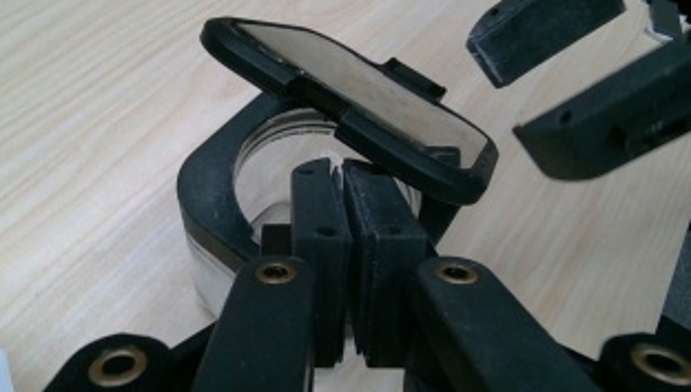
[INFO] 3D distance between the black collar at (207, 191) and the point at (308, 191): 2 inches
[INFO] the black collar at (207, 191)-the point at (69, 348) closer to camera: The black collar at (207, 191)
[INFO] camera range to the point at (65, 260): 8 inches
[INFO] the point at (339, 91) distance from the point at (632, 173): 9 inches
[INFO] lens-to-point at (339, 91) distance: 5 inches
